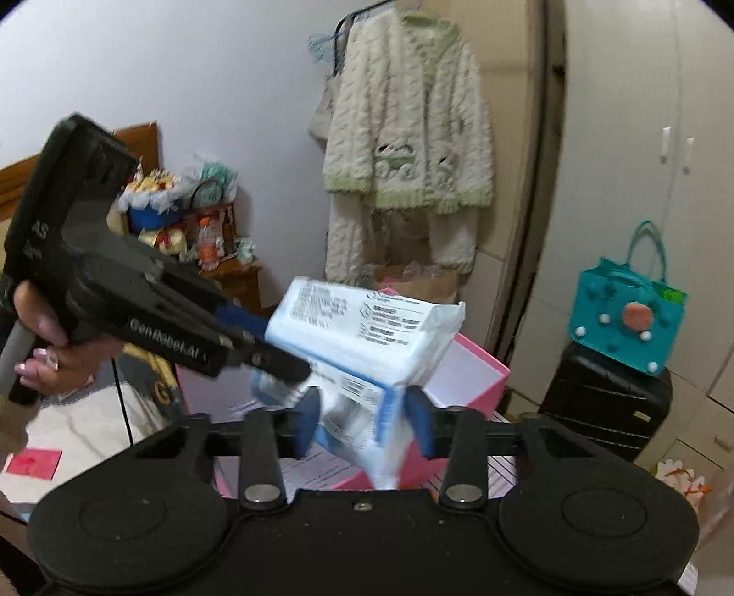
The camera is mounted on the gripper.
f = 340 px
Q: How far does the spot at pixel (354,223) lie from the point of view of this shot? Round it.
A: around 103 cm
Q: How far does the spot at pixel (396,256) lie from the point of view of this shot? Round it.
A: around 159 cm
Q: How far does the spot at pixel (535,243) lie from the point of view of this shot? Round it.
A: around 101 cm
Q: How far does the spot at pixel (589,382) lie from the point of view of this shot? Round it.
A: around 72 cm
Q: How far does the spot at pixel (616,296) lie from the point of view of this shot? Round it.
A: around 65 cm
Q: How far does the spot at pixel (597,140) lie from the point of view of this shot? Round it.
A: around 68 cm
